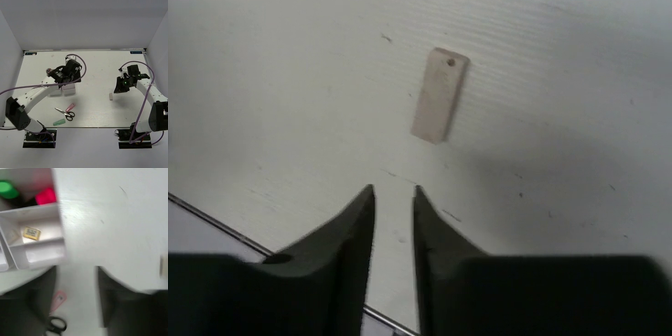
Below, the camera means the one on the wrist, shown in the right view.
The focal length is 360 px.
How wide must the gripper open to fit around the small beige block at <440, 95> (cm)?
Around 2.2cm
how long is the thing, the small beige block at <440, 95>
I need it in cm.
Around 5.5cm
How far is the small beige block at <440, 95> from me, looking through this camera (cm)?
Around 20.6cm
